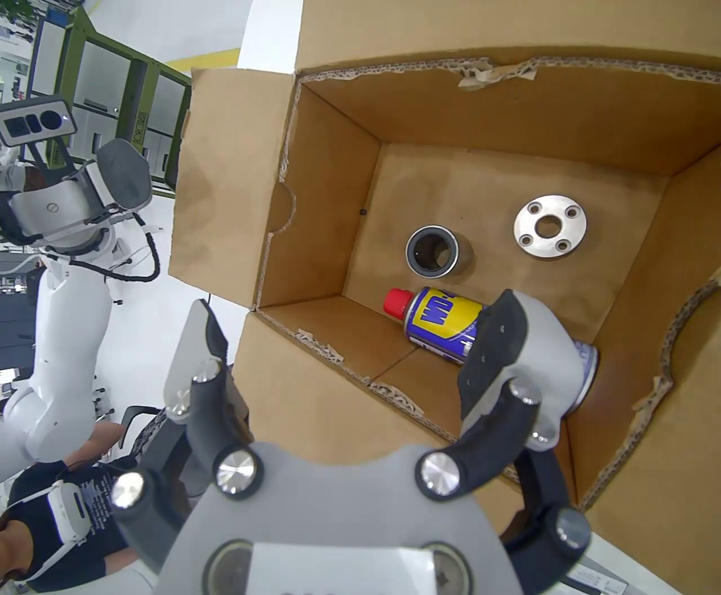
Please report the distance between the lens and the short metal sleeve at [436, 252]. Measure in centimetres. Approx. 29.3 cm
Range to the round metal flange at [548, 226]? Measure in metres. Approx. 0.247 m
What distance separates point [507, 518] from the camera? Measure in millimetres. Approx. 152 mm
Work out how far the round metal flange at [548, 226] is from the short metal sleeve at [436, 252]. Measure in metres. Approx. 0.108 m
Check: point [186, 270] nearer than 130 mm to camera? No
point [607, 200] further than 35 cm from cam No
